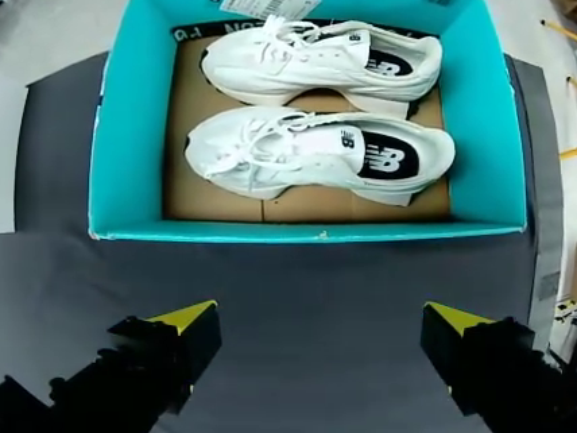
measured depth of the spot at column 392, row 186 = 10.5 in
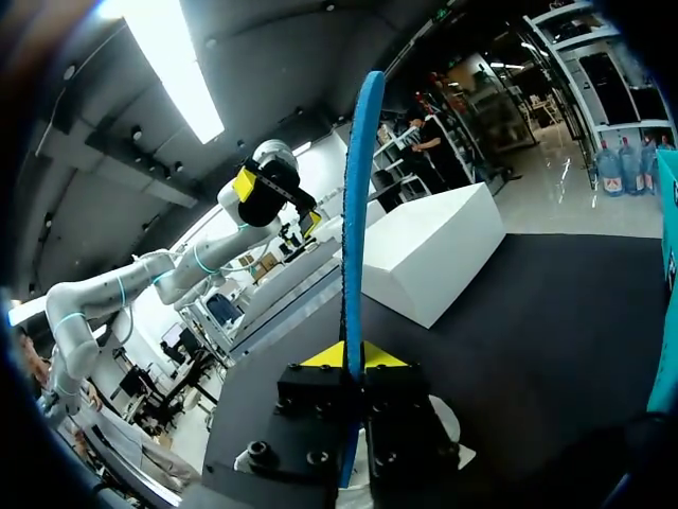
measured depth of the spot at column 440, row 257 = 14.4 in
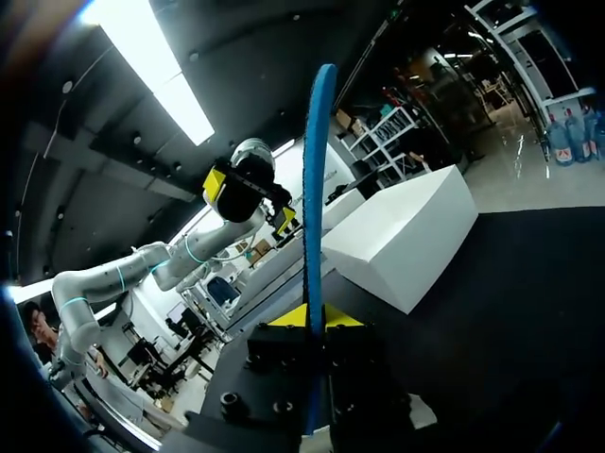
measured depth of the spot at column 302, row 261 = 48.9 in
